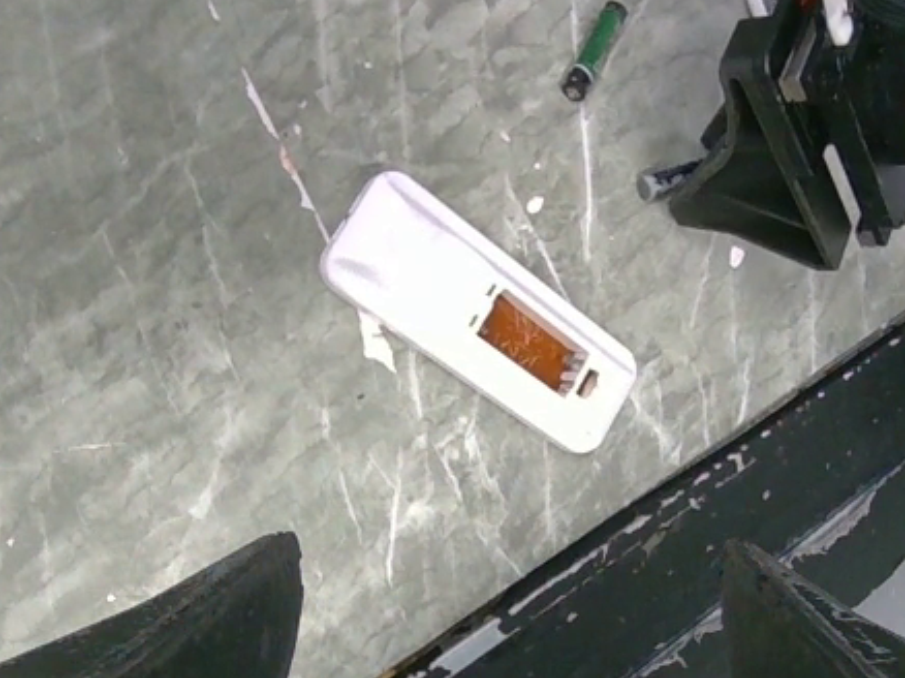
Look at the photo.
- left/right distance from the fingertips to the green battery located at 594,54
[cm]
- Right: 2.3 cm.
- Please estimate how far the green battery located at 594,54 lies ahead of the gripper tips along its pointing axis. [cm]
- 26.8 cm.
